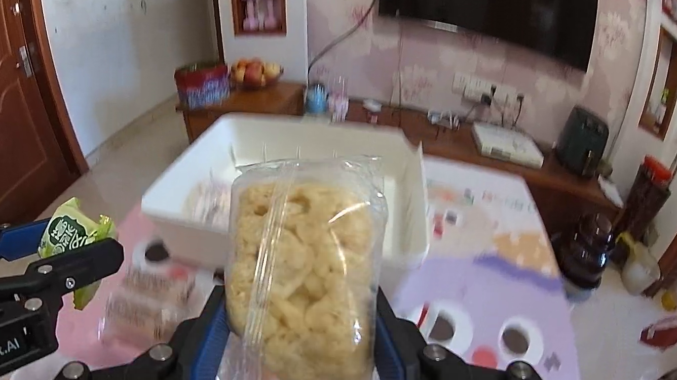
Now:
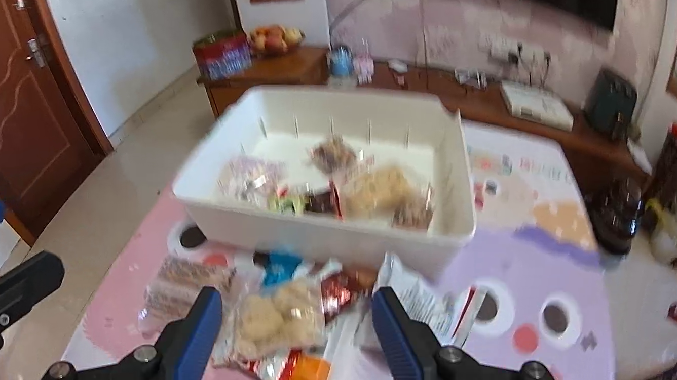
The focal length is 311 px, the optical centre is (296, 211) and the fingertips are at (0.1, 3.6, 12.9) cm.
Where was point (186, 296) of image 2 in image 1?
[146, 306]
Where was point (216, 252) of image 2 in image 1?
[178, 267]
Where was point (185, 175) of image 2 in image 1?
[155, 190]
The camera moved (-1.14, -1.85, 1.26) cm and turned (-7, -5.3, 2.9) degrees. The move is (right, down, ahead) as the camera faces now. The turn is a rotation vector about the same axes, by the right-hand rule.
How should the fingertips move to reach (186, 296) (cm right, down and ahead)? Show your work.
Match in image 1: (146, 306)
Lens distortion: too large to triangulate
Depth by eye ≈ 27.6 cm
Right of the camera ≈ -10.5 cm
Down from the camera ≈ 8.1 cm
Offset = (right, down, depth) - fingertips = (-10.5, 8.1, 27.6) - (0.1, 3.6, 12.9) = (-10.6, 4.5, 14.7) cm
Is that point where the fingertips would close? no
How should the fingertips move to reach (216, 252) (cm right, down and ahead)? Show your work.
Match in image 1: (178, 267)
Lens distortion: too large to triangulate
Depth by eye ≈ 35.8 cm
Right of the camera ≈ -9.5 cm
Down from the camera ≈ 4.9 cm
Offset = (right, down, depth) - fingertips = (-9.5, 4.9, 35.8) - (0.1, 3.6, 12.9) = (-9.6, 1.3, 22.9) cm
Is that point where the fingertips would close? no
